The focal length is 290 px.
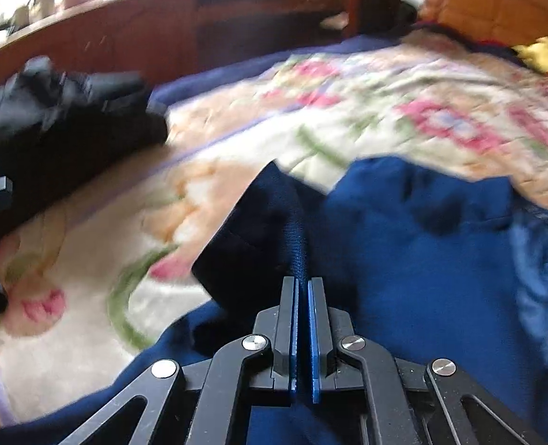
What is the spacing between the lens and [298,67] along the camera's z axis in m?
0.571

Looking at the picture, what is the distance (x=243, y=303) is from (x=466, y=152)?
0.363 m

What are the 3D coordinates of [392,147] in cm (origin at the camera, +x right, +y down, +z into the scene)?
(14.7, -9.4, 33.3)

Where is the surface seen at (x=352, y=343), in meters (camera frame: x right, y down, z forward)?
(0.022, 0.035, 0.076)

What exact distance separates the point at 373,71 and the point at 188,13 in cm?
70.2

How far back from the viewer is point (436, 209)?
23.6 centimetres

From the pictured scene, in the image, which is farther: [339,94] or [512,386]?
[339,94]

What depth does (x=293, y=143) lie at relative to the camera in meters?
0.336

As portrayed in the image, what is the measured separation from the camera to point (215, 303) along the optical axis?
6.86 inches

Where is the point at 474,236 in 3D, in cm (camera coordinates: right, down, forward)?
(18.1, 1.4, 21.9)

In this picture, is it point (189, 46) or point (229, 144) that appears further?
point (189, 46)

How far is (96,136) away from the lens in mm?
270

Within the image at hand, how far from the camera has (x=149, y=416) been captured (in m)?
0.051

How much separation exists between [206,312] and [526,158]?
51.2 cm

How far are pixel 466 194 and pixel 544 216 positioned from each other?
118mm

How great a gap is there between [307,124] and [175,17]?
0.806 m

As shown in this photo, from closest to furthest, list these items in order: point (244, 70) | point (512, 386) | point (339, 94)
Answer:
point (512, 386)
point (339, 94)
point (244, 70)

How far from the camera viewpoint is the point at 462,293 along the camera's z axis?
178 millimetres

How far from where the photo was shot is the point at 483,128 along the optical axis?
395mm

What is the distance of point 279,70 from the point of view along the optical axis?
1.827 ft

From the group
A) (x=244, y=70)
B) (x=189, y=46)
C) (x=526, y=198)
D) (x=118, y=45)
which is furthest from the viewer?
(x=189, y=46)

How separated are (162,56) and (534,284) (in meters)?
1.109

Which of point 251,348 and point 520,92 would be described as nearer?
point 251,348
